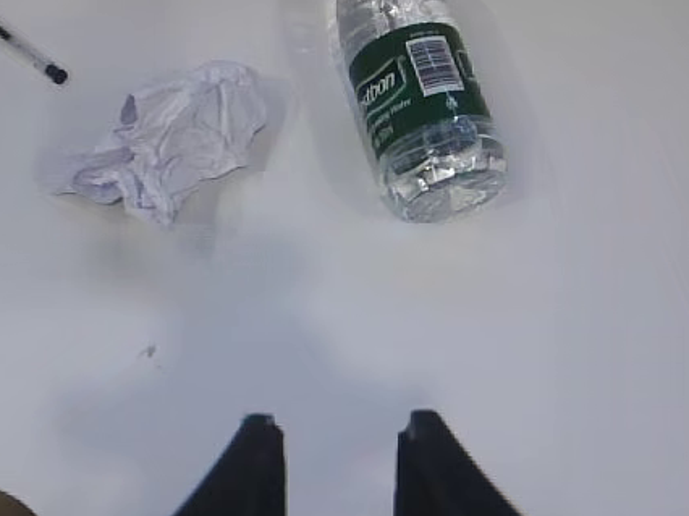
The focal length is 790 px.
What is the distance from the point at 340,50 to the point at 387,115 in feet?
0.281

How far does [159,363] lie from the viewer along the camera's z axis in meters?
0.390

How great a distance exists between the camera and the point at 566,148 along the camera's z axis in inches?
17.22

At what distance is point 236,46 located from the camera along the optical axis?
17.81 inches

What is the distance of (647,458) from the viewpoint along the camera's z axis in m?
0.382

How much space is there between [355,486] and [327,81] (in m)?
0.220

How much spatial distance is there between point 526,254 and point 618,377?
0.077 meters

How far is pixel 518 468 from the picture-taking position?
0.378 metres

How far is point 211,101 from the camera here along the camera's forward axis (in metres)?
0.390

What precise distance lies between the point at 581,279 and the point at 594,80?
0.120 metres

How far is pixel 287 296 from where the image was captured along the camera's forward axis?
403mm

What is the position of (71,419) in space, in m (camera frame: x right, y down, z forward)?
(-0.130, 0.077, 0.379)

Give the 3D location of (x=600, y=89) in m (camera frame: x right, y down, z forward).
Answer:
(0.144, -0.095, 0.450)

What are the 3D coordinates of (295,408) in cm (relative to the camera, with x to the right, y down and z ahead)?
(-2.4, 7.3, 38.4)

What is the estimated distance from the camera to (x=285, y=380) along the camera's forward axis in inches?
15.31

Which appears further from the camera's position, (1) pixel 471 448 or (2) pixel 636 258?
(2) pixel 636 258

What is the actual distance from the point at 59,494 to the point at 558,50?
1.159 ft

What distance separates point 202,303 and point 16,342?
92mm

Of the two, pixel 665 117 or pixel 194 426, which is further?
pixel 665 117

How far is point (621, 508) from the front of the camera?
374mm

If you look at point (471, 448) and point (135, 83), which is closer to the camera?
point (471, 448)
